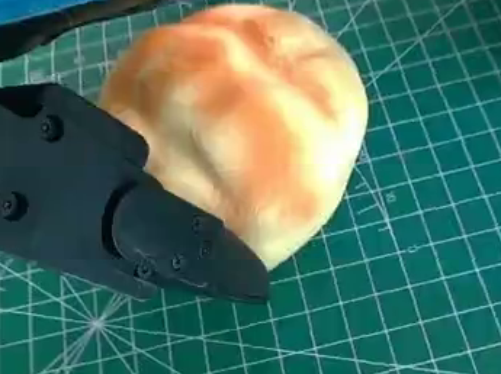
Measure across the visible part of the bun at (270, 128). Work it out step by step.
Physical size ≈ 6.7 cm
Opposite edges: (145, 30), (346, 188)
Apparent size = √((346 − 145)² + (188 − 30)²) = 256 px
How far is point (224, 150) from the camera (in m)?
0.131
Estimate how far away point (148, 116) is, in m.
0.135
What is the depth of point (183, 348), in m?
0.154
